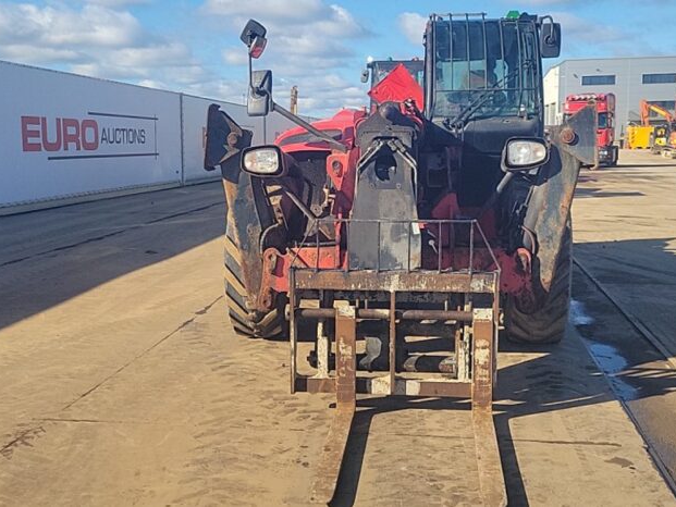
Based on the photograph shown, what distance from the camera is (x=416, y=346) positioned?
6267mm

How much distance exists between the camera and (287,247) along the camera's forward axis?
19.2 feet

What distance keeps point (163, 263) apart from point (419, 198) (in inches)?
227

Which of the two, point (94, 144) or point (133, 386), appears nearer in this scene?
point (133, 386)

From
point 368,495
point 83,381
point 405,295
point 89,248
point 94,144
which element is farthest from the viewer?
point 94,144

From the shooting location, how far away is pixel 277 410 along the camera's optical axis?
16.6 feet

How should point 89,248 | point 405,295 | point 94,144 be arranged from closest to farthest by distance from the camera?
point 405,295 < point 89,248 < point 94,144

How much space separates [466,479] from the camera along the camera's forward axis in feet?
13.2

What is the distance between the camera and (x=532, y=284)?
216 inches

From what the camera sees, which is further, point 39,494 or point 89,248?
point 89,248

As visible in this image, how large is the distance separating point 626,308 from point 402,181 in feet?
12.8

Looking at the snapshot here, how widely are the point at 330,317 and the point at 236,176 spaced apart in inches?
58.0

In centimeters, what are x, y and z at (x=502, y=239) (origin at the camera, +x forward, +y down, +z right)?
(608, -10, 125)

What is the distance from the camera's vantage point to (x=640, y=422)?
4.90 m

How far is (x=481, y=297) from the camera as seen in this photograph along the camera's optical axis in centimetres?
554

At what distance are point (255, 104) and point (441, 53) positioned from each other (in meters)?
3.18

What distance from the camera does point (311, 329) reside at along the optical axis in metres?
6.20

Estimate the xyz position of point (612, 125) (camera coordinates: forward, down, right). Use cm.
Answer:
(3680, -592, 1270)

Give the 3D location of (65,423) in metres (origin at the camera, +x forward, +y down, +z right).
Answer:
(4.85, 1.02, -1.63)

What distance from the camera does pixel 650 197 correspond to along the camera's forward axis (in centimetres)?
2139

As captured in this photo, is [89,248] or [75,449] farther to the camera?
[89,248]

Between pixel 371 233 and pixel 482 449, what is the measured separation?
1470 millimetres

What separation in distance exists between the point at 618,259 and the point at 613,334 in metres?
4.31
